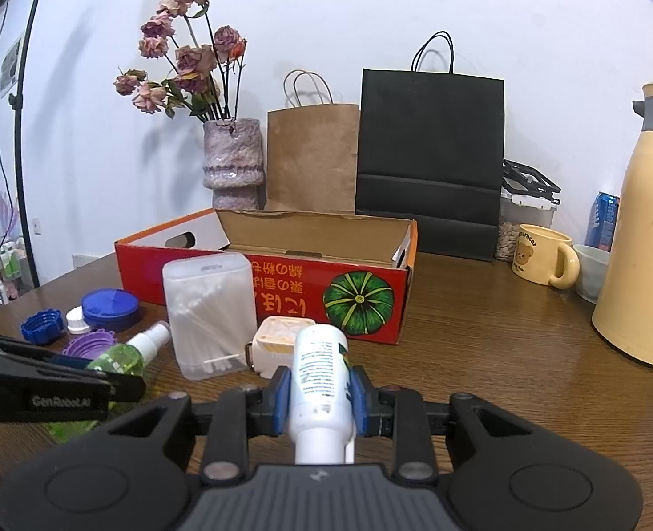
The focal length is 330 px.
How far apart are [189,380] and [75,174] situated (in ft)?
3.967

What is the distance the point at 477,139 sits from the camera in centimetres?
48.3

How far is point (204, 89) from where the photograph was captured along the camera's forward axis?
0.544m

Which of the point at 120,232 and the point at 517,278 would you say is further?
the point at 120,232

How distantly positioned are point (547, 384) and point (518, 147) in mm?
522

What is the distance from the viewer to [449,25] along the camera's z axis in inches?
20.28

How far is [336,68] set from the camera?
2.027 feet

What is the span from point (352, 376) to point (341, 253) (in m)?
0.377

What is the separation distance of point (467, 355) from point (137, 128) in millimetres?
1012

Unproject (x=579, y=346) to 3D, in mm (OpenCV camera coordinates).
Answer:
(271, 78, 268)

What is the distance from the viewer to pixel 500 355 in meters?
0.259

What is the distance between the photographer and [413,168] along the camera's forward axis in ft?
1.760

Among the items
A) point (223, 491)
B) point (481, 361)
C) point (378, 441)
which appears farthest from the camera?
point (481, 361)

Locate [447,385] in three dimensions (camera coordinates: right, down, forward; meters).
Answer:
(0.091, 0.089, 0.225)

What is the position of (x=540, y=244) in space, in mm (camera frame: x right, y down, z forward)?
(321, -39, 423)

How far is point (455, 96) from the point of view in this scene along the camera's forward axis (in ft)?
1.566

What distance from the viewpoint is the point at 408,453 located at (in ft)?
0.197

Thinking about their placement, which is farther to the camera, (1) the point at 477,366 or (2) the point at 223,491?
(1) the point at 477,366

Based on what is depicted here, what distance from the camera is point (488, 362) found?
25.0 centimetres

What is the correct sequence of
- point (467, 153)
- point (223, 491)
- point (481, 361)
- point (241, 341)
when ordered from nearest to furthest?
point (223, 491) < point (241, 341) < point (481, 361) < point (467, 153)

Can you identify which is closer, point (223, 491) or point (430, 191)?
point (223, 491)

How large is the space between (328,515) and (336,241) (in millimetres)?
462

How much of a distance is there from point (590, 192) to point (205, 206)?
923mm
